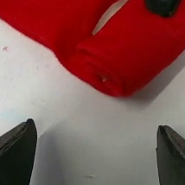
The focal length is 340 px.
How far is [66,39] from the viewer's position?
0.18m

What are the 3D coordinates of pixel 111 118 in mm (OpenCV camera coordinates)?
(10, 13, 166)

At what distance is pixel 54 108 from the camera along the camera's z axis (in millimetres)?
170

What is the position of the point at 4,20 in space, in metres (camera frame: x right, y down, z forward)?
(-0.049, -0.040, 0.191)

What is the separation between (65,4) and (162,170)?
0.344ft

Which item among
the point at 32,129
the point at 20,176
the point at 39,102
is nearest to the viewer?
the point at 20,176

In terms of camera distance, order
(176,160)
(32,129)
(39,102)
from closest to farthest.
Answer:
(176,160), (32,129), (39,102)

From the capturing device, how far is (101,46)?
0.15 m

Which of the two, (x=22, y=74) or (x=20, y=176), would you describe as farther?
(x=22, y=74)

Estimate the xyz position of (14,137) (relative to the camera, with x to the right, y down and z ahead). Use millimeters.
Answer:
(-28, 16, 124)

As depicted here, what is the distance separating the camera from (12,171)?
11.7cm

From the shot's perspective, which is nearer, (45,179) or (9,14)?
(45,179)

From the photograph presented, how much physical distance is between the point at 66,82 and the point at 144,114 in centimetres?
4.3

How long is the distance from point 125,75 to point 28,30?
6.4 centimetres

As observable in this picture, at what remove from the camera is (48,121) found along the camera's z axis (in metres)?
0.17

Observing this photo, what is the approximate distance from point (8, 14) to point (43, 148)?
0.08 m

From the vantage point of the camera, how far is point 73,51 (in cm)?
17.6

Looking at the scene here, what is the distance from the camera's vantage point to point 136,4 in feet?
0.55

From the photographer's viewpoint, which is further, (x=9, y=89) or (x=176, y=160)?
(x=9, y=89)

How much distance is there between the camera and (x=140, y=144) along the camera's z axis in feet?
0.52

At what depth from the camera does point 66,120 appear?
0.17m

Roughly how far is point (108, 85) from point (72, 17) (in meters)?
0.05

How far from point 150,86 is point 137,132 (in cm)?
2.6
